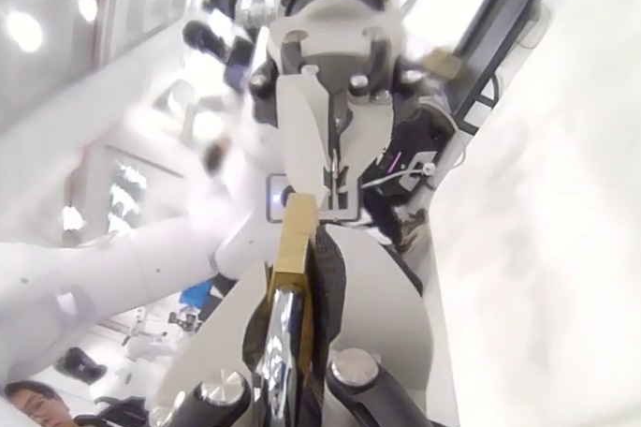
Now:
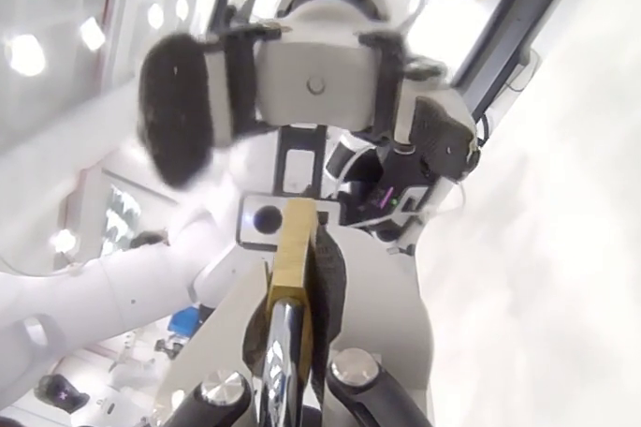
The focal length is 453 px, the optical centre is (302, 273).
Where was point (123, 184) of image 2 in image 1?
[128, 158]
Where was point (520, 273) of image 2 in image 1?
[533, 228]
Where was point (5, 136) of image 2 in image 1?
[7, 113]
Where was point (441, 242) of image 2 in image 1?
[455, 200]
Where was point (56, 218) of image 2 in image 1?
[62, 195]
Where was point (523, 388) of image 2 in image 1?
[537, 334]
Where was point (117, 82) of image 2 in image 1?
[116, 54]
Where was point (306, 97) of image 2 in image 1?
moved
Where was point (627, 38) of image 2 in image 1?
out of view
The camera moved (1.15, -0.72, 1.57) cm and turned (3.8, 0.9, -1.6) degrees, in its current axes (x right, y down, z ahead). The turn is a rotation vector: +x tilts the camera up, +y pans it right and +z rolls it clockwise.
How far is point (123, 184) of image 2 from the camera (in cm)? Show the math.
Match in image 1: (128, 158)
Lens distortion: small
Without the rotation = (128, 158) rotated by (-3.8, -0.9, 1.6) degrees = (125, 184)
Parallax in x = 125 - 123 = 2 px, too small to triangulate
Depth ≈ 553.3 cm
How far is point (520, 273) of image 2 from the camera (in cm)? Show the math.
Match in image 1: (533, 228)
Lens distortion: small
Without the rotation = (533, 228) rotated by (-3.8, -0.9, 1.6) degrees = (524, 265)
Parallax in y = 265 - 273 = -8 px, too small to triangulate
Depth ≈ 32.8 cm
